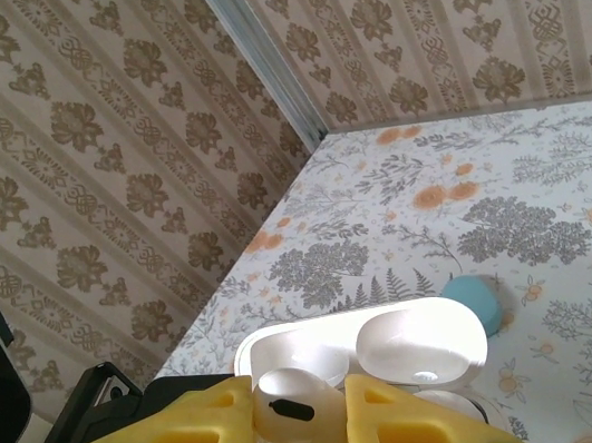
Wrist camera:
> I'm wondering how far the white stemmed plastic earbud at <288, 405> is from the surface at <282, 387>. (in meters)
0.003
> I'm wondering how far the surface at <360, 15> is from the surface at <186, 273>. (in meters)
0.476
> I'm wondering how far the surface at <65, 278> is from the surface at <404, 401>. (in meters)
0.611
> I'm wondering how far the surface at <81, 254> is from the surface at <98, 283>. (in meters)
0.048
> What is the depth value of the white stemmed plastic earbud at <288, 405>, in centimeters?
8.1
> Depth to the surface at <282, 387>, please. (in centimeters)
8.2
